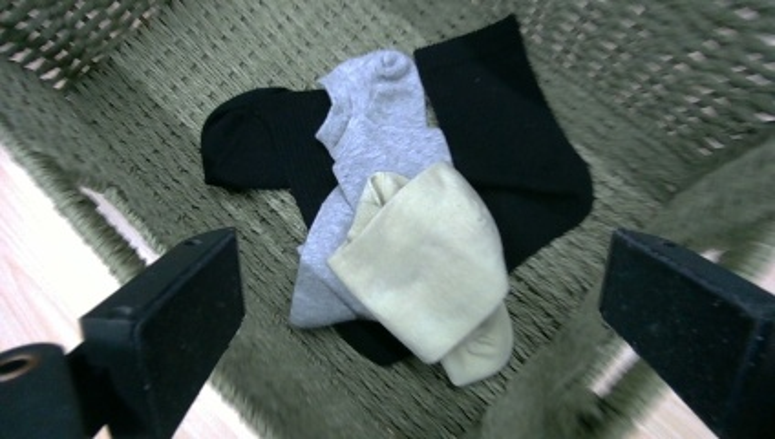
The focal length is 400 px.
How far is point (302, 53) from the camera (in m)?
0.29
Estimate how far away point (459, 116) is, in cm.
26.2
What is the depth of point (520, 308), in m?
0.24
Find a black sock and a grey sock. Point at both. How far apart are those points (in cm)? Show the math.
Black sock: pixel (518, 160), depth ~ 25.0 cm
Grey sock: pixel (377, 138), depth ~ 25.0 cm
Gap across the image ~ 9.0 cm
Depth gap = 25.0 - 25.0 = 0.0 cm
Distance = sqrt(gap across the image**2 + depth gap**2) = sqrt(9.0**2 + 0.0**2) = 9.0 cm
